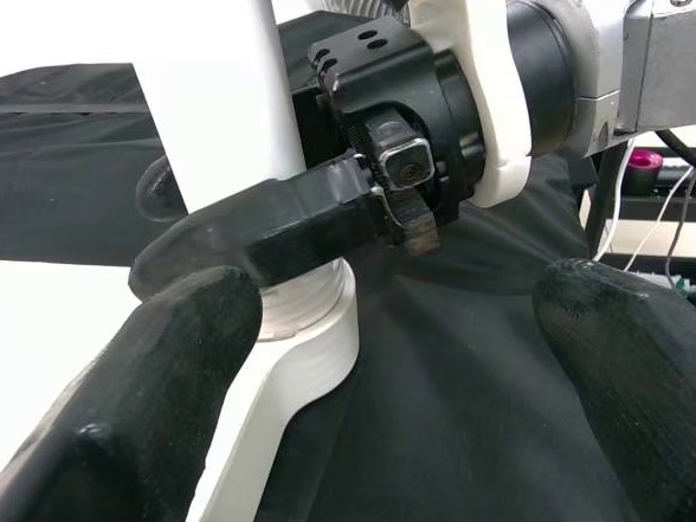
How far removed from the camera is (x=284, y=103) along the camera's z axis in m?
0.123

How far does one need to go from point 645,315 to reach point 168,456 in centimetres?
6.9

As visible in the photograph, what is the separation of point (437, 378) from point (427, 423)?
1.9cm

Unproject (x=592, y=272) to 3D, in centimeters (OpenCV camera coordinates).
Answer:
(4.3, 0.2, 8.4)

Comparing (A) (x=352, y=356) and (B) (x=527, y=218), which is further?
(B) (x=527, y=218)

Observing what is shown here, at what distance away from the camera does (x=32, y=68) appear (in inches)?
21.26

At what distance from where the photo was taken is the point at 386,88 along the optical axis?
0.115 meters

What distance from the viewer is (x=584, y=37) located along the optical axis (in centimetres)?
11.9

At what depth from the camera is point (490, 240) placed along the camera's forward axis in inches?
9.20

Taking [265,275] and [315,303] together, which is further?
[315,303]

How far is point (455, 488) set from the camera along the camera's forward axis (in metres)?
0.147

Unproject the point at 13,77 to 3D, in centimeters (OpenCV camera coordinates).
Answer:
(-35.6, -19.6, 51.9)

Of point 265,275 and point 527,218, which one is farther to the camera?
point 527,218

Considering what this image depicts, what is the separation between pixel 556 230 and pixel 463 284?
0.204 ft

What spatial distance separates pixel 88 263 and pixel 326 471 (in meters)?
0.171

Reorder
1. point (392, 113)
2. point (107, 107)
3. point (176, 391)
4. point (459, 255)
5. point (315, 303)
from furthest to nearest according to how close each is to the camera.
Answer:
point (107, 107)
point (459, 255)
point (315, 303)
point (392, 113)
point (176, 391)

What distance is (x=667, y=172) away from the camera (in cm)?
72.9

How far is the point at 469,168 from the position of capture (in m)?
0.124

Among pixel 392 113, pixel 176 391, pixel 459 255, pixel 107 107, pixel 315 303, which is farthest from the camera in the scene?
pixel 107 107

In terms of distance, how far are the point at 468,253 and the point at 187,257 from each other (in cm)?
14.6

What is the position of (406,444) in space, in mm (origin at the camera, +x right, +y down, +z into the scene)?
(20, 61, 161)

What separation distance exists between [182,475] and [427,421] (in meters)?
0.114

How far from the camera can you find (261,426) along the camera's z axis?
0.154m
